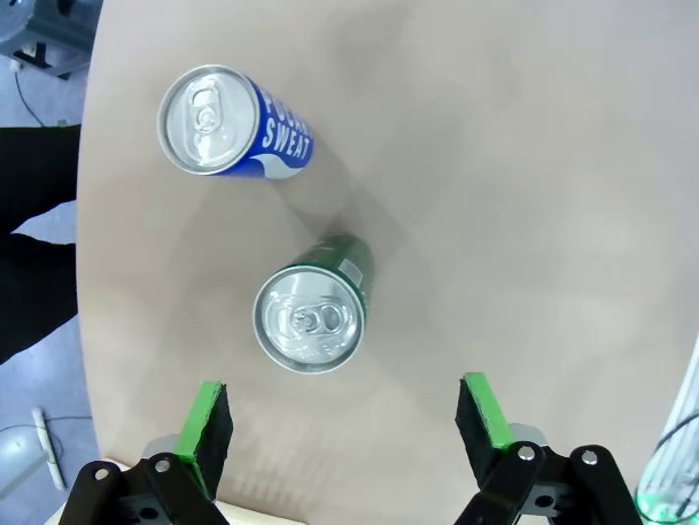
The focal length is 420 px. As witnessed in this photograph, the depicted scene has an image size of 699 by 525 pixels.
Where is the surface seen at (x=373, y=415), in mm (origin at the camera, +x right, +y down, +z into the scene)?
(20, 128, 333)

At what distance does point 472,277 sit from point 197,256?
21.7cm

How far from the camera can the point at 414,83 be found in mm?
284

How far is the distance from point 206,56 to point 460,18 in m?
0.202

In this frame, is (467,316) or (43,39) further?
(43,39)

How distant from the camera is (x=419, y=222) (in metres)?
0.302

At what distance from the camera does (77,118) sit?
3.846ft

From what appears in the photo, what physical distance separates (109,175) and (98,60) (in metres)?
0.113

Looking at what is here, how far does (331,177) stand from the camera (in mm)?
302

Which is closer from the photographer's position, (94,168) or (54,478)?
(94,168)

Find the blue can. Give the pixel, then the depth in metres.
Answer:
(225,122), 0.177 metres

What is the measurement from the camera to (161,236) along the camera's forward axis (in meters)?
0.324

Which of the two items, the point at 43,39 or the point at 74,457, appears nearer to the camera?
the point at 43,39

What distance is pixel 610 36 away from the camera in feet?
0.848

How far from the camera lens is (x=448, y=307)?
31.1 cm

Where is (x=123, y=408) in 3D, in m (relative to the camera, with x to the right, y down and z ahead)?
(-0.229, 0.146, 0.361)

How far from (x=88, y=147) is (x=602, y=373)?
0.499 metres

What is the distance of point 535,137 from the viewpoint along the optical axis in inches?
11.09

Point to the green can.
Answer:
[312, 314]
